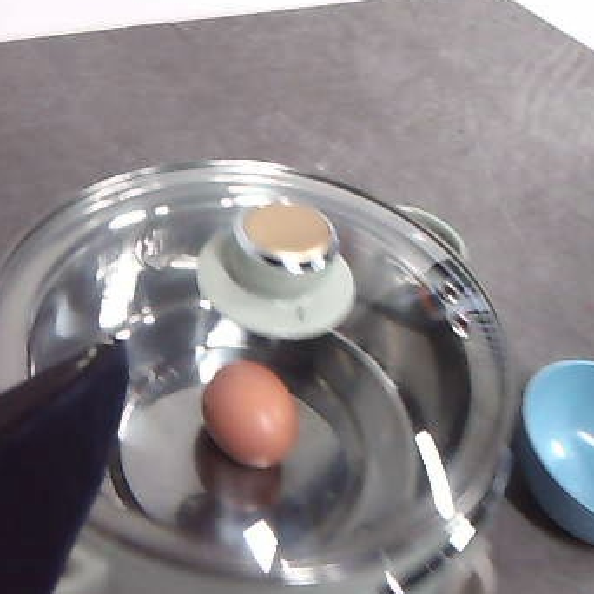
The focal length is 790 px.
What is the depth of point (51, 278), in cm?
36.2
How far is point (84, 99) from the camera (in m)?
0.702
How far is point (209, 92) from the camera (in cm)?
76.1
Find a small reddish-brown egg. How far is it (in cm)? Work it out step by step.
Location: (252, 412)
Edge pixels: (210, 384), (292, 446)
Apparent span = sqrt((292 - 210)**2 + (446 - 384)**2) = 103 px
Real span ~ 5.2 cm
Distance from the camera = focal length * real span / apparent span = 790 * 5.2 / 103 = 39.9 cm
